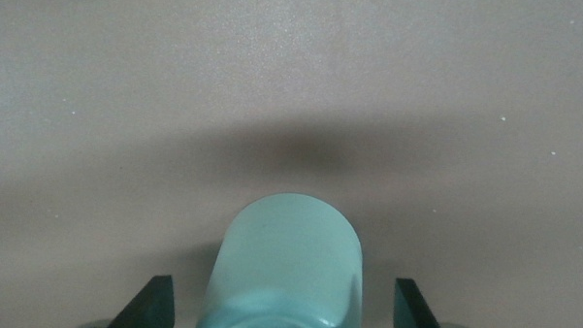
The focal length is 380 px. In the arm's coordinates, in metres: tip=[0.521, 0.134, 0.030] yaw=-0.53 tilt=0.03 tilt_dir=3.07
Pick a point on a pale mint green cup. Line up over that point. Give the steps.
Pale mint green cup: at (281, 300)
Where the gripper would land: (288, 287)
Gap right in the image ≈ 0.002 m
Gap up in the image ≈ 0.020 m, ignoring height (the point only appears below the landing spot because of the viewpoint)
Image right, in the arm's axes = (cos(yaw), sin(yaw)) = (cos(-0.53), sin(-0.53)) = (0.863, -0.506)
Image up, in the arm's axes = (-sin(yaw), cos(yaw)) = (0.506, 0.863)
Move = gap right × image right + gap up × image up = 0.002 × (0.863, -0.506) + 0.020 × (0.506, 0.863) = (0.012, 0.016) m
New position = tip + move = (0.521, 0.134) + (0.012, 0.016) = (0.533, 0.150) m
Length of the move = √(0.012² + 0.016²) = 0.02000 m
Lined up to begin with (within 0.02 m)? 0.02000 ≥ 0.02, so no
